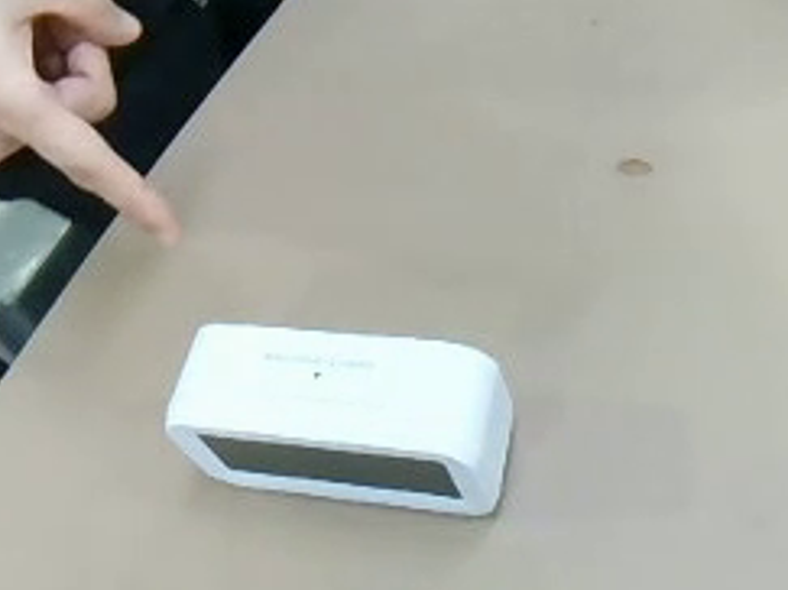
Can u tell how long the plain white rectangular clock is
Report lengths in cm. around 14.0 centimetres
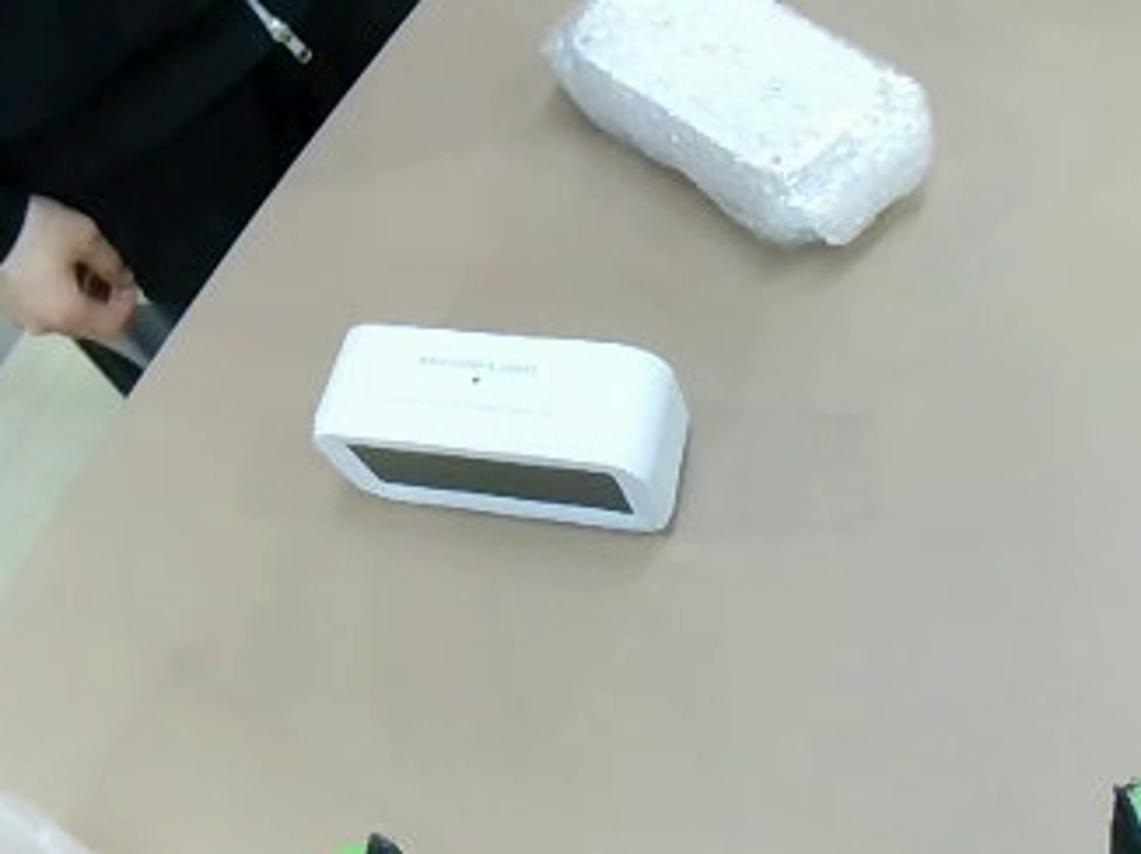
Can u tell how long the plain white unwrapped clock located at x=498, y=425 is
Report lengths in cm. around 13.9 centimetres
